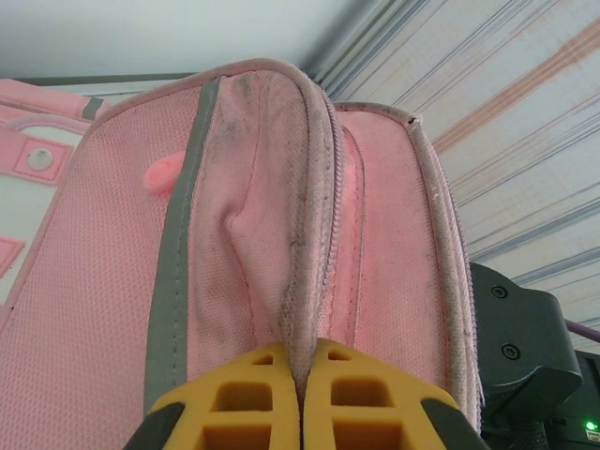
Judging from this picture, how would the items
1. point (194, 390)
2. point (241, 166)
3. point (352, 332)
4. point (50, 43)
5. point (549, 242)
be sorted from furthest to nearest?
point (549, 242)
point (50, 43)
point (241, 166)
point (352, 332)
point (194, 390)

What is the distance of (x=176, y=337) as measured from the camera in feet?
0.37

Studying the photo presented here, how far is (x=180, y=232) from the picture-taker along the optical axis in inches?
4.85

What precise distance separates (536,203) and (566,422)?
534 mm

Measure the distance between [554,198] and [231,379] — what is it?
2.254 feet

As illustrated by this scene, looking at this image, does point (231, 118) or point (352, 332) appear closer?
point (352, 332)

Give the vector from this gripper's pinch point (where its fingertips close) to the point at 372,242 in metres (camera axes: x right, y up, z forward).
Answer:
(0.024, 0.028, 0.024)

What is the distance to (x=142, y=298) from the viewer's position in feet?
0.44

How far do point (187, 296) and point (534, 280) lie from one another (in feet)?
2.36

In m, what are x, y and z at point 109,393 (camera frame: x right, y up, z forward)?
(-0.064, -0.059, 0.124)

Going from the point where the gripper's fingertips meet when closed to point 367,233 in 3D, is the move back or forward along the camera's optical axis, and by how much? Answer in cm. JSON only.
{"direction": "forward", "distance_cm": 2.5}

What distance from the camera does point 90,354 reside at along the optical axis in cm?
13.0

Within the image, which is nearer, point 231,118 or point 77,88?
point 231,118

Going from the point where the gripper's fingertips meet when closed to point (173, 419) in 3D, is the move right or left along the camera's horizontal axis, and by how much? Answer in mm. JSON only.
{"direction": "left", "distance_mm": 21}

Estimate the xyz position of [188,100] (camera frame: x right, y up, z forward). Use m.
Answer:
(-0.045, 0.051, 0.153)

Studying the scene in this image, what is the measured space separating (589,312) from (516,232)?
0.594 feet

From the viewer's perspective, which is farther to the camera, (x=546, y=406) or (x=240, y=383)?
(x=546, y=406)

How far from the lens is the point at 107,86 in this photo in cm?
43.6

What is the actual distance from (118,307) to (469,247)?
69.6cm

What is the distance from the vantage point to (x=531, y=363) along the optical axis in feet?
0.44

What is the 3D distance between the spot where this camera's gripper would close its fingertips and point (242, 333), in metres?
0.02

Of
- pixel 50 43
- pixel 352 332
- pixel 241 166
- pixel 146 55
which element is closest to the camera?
pixel 352 332

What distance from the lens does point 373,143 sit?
134 millimetres

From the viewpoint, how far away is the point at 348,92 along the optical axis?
74.4 cm

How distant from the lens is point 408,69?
2.179 ft

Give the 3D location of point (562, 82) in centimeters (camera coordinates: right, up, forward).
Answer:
(39.9, 21.0, 54.2)
